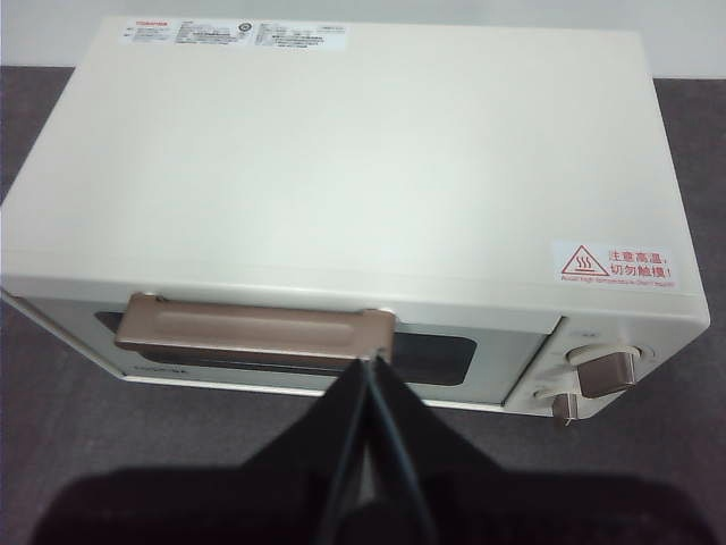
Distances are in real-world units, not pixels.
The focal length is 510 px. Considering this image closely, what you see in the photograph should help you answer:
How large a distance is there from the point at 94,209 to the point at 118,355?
132mm

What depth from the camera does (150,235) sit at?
0.258 metres

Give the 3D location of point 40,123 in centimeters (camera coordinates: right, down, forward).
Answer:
(-37.1, -16.5, 57.4)

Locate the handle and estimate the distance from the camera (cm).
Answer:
(255, 329), 24.6 cm

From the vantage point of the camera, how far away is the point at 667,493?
0.057m

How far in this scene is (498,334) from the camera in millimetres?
264

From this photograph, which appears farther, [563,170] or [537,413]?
[537,413]

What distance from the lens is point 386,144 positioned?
0.932 feet

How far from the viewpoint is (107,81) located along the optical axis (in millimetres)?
312

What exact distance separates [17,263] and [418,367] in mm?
224

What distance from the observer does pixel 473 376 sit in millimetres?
330

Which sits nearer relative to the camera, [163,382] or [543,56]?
[543,56]

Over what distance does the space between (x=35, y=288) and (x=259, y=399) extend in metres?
0.200

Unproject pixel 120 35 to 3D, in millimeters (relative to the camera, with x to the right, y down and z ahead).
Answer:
(-163, -152, 333)

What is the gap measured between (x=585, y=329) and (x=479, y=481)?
8.30 inches

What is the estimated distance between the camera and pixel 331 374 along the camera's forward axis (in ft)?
1.084

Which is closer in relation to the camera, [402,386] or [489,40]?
[402,386]

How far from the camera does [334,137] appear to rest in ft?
0.943
